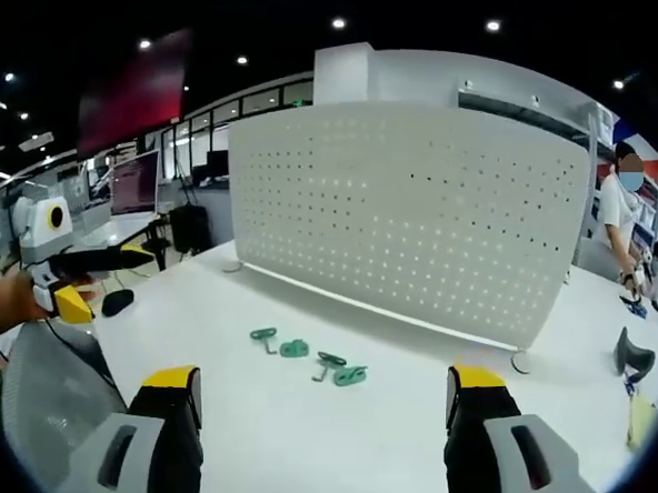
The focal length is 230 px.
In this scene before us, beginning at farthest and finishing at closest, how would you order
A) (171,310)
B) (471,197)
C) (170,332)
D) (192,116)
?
(192,116)
(171,310)
(170,332)
(471,197)

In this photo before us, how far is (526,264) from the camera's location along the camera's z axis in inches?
10.47

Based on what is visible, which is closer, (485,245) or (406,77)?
(485,245)

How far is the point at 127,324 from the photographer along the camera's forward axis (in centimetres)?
32.4

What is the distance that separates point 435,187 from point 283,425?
0.376m

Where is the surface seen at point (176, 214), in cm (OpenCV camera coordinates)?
(-173.4, -38.9, 225.9)

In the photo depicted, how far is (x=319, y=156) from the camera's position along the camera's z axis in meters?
0.391

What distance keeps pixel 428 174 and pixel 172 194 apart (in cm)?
525.4

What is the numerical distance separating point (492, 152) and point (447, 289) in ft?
0.749

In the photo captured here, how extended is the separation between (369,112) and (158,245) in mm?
910

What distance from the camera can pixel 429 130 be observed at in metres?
0.288

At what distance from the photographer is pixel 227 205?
7.136 ft

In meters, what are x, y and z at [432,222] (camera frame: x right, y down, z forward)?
(0.157, -0.038, 0.331)

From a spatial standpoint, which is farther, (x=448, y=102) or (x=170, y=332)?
(x=448, y=102)

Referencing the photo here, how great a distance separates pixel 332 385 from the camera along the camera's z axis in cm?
27.4

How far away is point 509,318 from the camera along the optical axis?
0.299 meters

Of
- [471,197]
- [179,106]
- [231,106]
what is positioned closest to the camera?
[471,197]

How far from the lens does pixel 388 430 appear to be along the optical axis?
0.679 ft

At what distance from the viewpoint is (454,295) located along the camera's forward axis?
34.6 centimetres

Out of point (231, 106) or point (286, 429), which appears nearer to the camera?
point (286, 429)

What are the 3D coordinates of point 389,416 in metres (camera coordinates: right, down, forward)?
(0.076, 0.207, 0.226)

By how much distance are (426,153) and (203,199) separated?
2.570 metres

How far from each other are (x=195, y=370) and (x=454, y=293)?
374 mm
